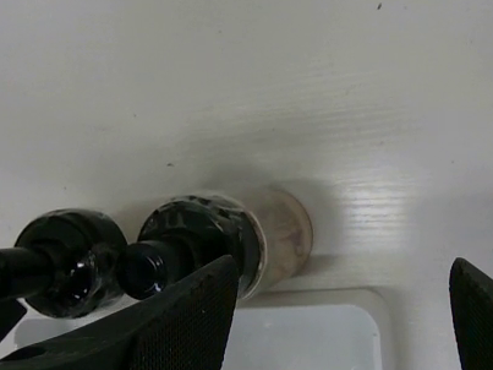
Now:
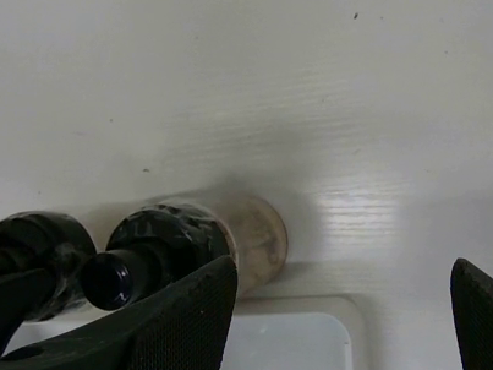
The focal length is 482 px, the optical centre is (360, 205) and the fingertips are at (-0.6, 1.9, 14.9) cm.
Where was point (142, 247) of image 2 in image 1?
[174, 238]
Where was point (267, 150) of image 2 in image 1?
[290, 142]
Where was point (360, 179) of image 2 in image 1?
[384, 171]
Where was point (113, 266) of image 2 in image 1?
[146, 256]
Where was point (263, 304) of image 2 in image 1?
[289, 297]
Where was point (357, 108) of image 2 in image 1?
[380, 100]
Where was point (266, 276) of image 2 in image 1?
[291, 268]
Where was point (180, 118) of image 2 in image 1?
[203, 112]
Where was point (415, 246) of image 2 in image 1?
[441, 238]
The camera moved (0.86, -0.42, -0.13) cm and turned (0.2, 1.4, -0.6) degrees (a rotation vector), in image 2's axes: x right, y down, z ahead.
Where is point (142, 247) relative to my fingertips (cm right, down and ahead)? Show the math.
Match in image 1: (174, 238)
Lens distortion: small
Corrected for the turn = (174, 238) rotated by (-0.2, -1.4, 0.6) degrees = (160, 238)
Shift in x = 160 - 142 = 18 px
Pixels from centre = 160 - 360 = -200 px
Depth = (focal length · move right - pixels from centre · move ahead) / shift = (482 · 0.86 - (-200) · (-0.13)) / 18 = (414.52 - 26) / 18 = 388.52 / 18 = 21.6 cm
Right of the camera = (x - centre x) · depth / focal length = (142 - 360) · 21.6 / 482 = -9.8 cm
Down from the camera = (y - centre y) · depth / focal length = (247 - 205) · 21.6 / 482 = 1.9 cm
Offset = (right, down, depth) - fingertips = (-9.8, 1.9, 21.6) - (-0.6, 1.9, 14.9) = (-9.2, 0.0, 6.7) cm
Would the fingertips close on that exact spot? no
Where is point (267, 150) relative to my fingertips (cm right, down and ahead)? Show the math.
Match in image 1: (290, 142)
Lens distortion: small
Corrected for the turn = (290, 142) rotated by (-0.2, -1.4, 0.6) degrees = (279, 143)
Shift in x = 279 - 267 = 12 px
Pixels from centre = 279 - 360 = -81 px
Depth = (focal length · move right - pixels from centre · move ahead) / shift = (482 · 0.86 - (-81) · (-0.13)) / 12 = (414.52 - 10.53) / 12 = 403.99 / 12 = 33.7 cm
Right of the camera = (x - centre x) · depth / focal length = (267 - 360) · 33.7 / 482 = -6.5 cm
Down from the camera = (y - centre y) · depth / focal length = (150 - 205) · 33.7 / 482 = -3.8 cm
Offset = (right, down, depth) - fingertips = (-6.5, -3.8, 33.7) - (-0.6, 1.9, 14.9) = (-5.9, -5.7, 18.8) cm
Would the fingertips close on that exact spot? no
